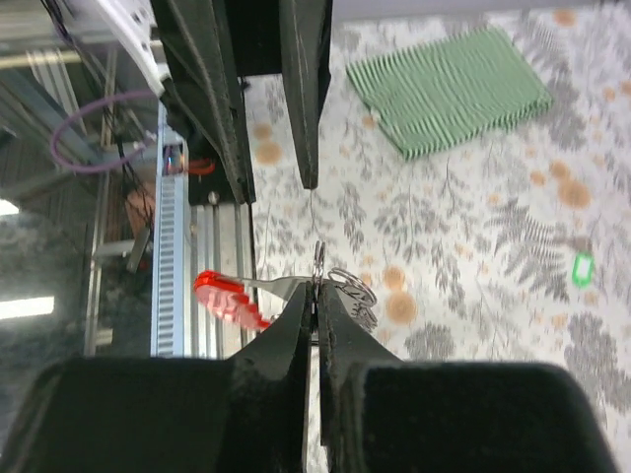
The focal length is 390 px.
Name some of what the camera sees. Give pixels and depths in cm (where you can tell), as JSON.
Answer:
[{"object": "keyring", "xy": [318, 264]}, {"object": "cloth", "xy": [449, 89], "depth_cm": 60.8}]

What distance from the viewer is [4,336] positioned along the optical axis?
472mm

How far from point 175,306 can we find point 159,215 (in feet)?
0.44

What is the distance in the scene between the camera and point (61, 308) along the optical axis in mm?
485

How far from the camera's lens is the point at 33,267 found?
1.651ft

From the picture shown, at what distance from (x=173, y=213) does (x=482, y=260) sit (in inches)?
16.89

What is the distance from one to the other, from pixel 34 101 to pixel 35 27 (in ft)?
0.41

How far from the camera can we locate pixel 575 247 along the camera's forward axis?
52.9 centimetres

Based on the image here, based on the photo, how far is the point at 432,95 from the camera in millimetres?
604

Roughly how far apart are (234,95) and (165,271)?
16.62 inches

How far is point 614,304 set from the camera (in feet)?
1.65

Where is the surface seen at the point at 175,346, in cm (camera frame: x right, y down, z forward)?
(-17.7, 13.0, 47.2)

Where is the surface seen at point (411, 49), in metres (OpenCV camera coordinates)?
(0.154, -0.319, 0.639)

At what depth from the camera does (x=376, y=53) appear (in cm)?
64.5

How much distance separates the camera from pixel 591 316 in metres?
0.50

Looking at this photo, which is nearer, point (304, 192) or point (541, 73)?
point (304, 192)

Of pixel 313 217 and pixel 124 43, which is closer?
pixel 124 43

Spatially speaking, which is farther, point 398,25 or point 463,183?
point 398,25
